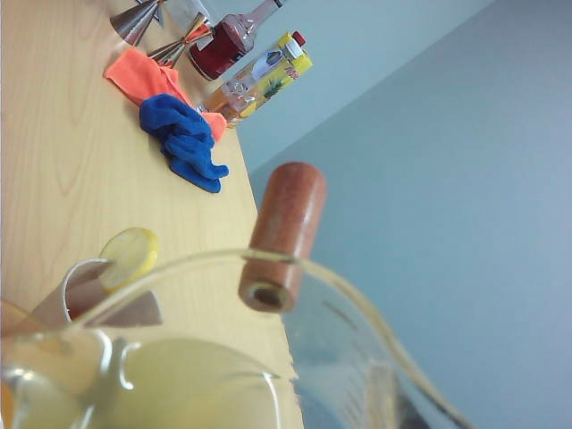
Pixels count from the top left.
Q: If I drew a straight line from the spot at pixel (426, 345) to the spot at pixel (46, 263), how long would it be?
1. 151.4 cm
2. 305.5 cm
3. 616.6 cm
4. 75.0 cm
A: 1
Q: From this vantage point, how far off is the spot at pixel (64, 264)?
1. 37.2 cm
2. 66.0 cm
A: 1
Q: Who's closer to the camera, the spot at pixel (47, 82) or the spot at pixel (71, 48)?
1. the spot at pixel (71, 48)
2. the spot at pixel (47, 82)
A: 2
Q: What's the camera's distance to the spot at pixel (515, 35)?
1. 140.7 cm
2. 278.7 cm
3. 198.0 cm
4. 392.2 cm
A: 3
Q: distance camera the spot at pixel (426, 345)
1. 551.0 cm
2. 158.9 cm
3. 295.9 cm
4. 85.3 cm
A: 2
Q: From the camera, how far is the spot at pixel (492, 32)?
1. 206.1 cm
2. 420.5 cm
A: 1
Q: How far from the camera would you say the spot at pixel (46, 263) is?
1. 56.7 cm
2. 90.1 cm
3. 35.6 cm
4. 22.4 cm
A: 3
